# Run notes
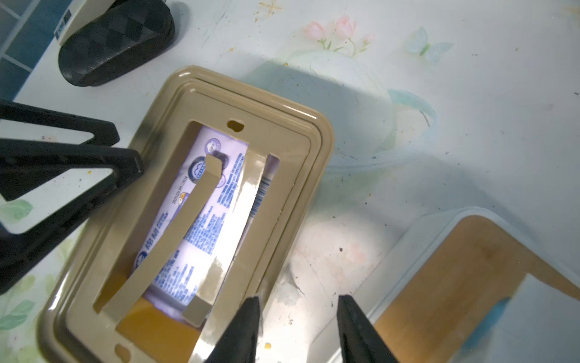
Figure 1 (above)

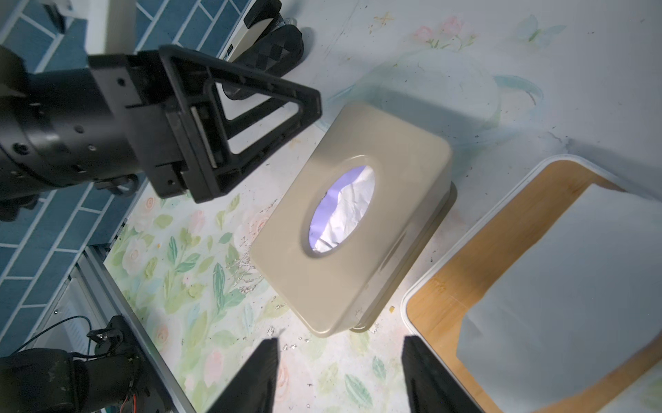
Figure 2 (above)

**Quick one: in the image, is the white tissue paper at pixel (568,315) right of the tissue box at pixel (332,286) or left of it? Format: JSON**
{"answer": "right"}

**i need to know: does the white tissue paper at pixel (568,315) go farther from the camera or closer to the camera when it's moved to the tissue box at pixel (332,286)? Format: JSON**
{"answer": "farther"}

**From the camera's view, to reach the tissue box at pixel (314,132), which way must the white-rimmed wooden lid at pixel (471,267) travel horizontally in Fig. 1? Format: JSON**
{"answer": "left"}

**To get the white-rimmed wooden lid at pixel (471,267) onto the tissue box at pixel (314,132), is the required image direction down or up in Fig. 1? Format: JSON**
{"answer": "up"}

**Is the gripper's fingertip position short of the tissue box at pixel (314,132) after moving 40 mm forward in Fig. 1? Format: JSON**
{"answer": true}

